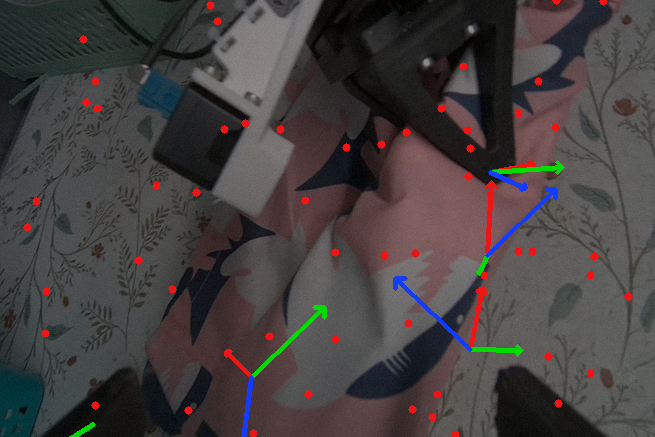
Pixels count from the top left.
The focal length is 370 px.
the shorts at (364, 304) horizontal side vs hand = right
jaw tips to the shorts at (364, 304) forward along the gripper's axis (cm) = 5.5
